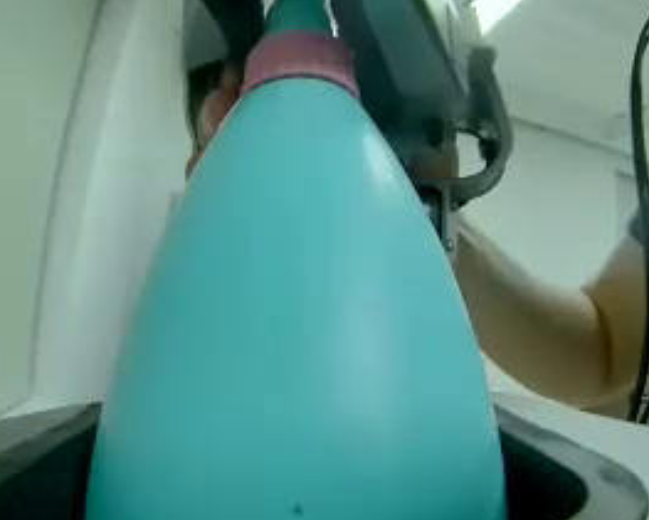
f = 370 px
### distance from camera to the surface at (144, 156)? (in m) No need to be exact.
2.11 m

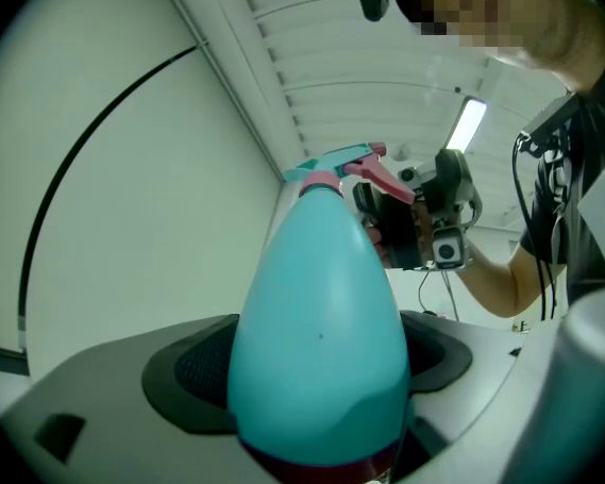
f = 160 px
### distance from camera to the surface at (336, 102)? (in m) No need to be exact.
1.25 m

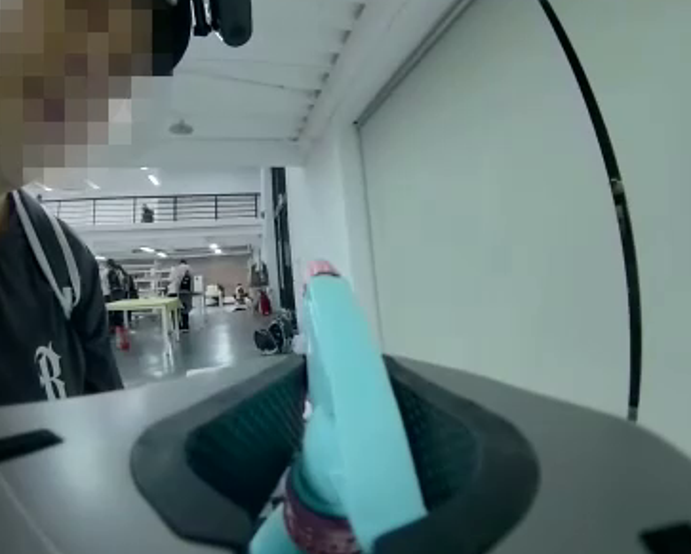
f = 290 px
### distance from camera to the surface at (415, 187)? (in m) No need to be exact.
1.67 m

